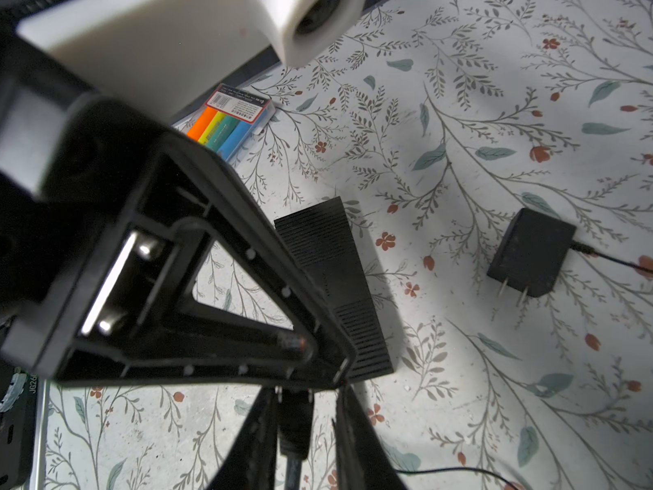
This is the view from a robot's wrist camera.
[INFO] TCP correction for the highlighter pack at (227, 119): 98mm to the left, then 57mm up.
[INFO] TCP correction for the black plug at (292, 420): 4mm to the left, then 4mm down.
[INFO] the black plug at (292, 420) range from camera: 91mm.
